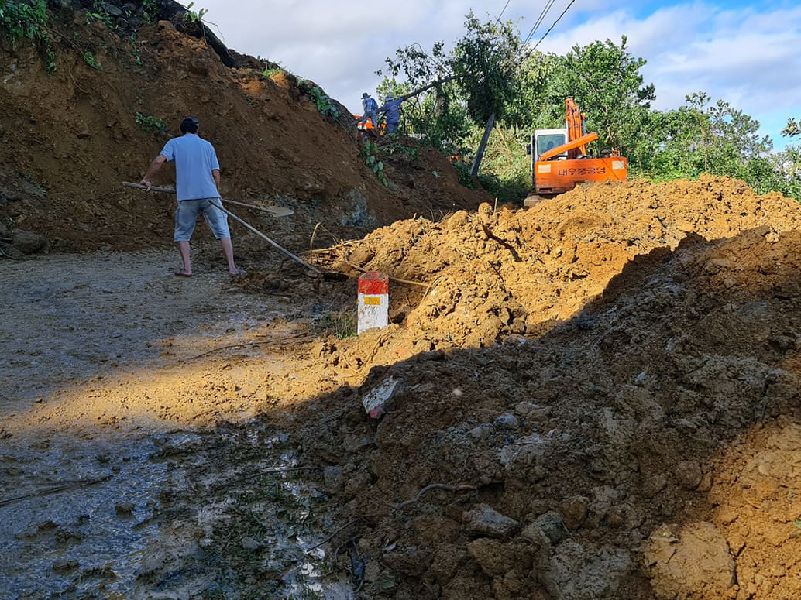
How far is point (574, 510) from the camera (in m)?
2.414
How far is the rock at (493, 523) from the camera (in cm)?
244.5
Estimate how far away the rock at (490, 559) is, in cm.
230.1
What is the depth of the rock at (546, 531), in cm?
235.2
